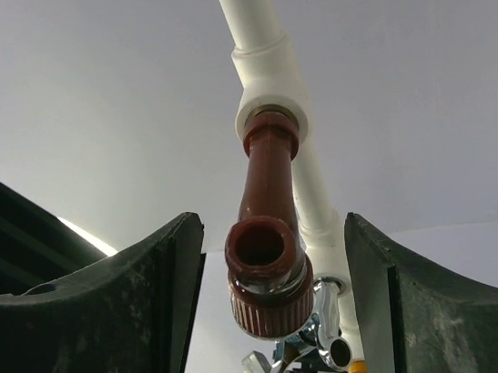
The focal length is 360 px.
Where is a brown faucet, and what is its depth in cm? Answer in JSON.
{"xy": [269, 267], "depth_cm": 10.7}
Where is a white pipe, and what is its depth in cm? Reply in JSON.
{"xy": [263, 56], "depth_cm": 18.4}
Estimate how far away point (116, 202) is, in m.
0.906
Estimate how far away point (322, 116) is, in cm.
66.3
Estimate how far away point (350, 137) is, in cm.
70.5
